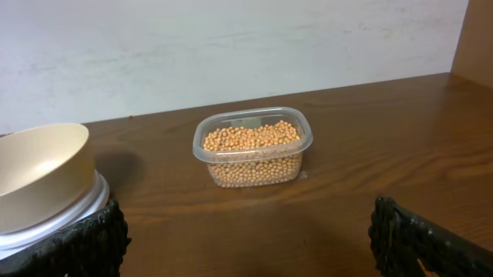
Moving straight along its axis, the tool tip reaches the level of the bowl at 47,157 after twenty-five centimetres.
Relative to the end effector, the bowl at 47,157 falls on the left.
